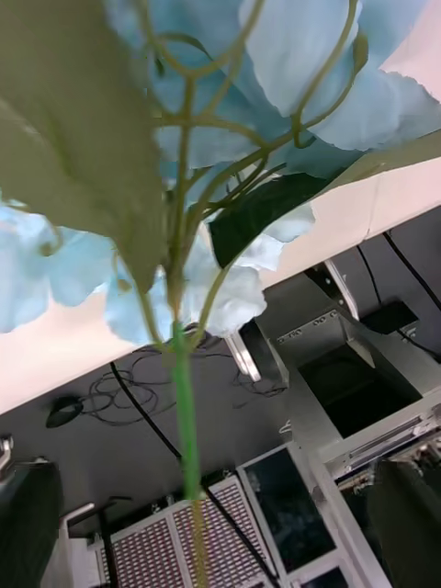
Which one is farther, camera-wise: the point at (412, 415) or the point at (419, 300)?
[A] the point at (412, 415)
[B] the point at (419, 300)
-> [B] the point at (419, 300)
How far into the scene is the point at (399, 89), counting from the camera?
[A] 0.16 m
[B] 0.10 m
-> [B] 0.10 m
Distance of the point at (89, 389) from the lens?
[A] 1.68 m
[B] 5.24 m
[C] 2.97 m
[D] 9.25 m
-> [A] 1.68 m
Which is nearest the camera out of the point at (106, 540) and the point at (103, 397)?
[A] the point at (106, 540)
[B] the point at (103, 397)
-> [B] the point at (103, 397)
Distance from the point at (89, 389) to the point at (419, 300)?
[A] 2.01 m
[B] 3.84 m
-> [A] 2.01 m
Let me know the depth of the point at (174, 574).
[A] 0.56 m
[B] 2.71 m
[C] 1.23 m
[D] 5.96 m
-> [B] 2.71 m
Please compute the straight-line distance between the point at (174, 574) and the point at (412, 415).
[A] 3.17 m
[B] 1.53 m
[C] 6.59 m
-> [A] 3.17 m
So how far is the point at (399, 89) from the point at (103, 397)?
[A] 1.89 m
[B] 3.50 m
[C] 6.46 m
[D] 11.95 m
-> [A] 1.89 m
